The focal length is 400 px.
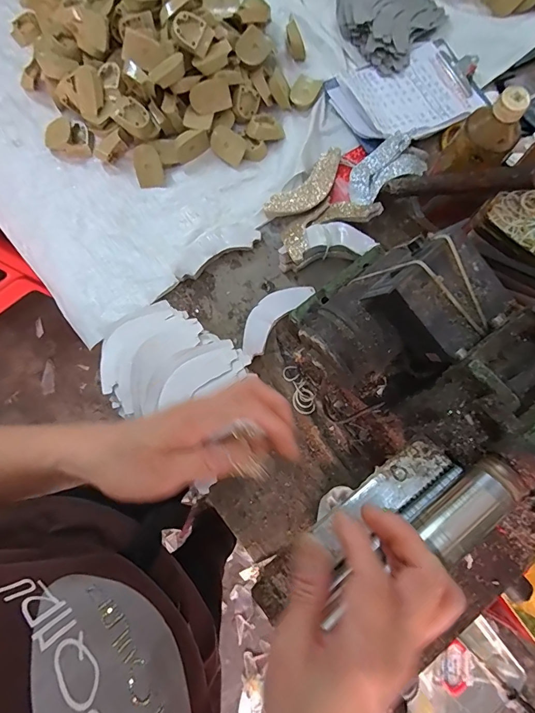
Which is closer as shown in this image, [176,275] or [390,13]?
[176,275]

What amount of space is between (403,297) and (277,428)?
0.563 feet

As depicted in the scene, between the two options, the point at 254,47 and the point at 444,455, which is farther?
the point at 254,47

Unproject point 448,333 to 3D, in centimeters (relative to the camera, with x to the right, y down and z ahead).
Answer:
(15.7, -1.9, 34.6)

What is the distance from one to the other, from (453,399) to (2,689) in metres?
0.320

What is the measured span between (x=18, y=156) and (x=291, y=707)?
0.761 m

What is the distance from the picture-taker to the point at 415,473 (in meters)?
0.314

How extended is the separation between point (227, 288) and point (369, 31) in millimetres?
465

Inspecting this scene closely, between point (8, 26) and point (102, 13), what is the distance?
0.196 meters

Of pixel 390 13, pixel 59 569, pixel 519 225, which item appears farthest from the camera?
pixel 390 13

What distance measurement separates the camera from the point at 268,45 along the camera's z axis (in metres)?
0.578

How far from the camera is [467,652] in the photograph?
0.780 m

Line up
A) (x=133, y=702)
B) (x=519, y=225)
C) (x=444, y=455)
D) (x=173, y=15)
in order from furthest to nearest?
(x=173, y=15)
(x=519, y=225)
(x=444, y=455)
(x=133, y=702)

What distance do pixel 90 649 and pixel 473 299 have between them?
1.210ft

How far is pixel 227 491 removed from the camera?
51.7cm

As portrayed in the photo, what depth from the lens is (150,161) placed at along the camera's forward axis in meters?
0.582

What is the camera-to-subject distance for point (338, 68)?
0.634 metres

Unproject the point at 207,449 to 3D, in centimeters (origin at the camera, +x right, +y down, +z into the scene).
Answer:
(-3.5, 5.4, 23.2)

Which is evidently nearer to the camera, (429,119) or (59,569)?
(59,569)

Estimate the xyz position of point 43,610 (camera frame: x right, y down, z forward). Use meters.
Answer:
(-0.115, 0.130, 0.205)

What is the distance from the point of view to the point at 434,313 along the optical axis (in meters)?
0.342

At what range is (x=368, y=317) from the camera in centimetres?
38.8

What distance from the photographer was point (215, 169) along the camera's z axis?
60.9 centimetres
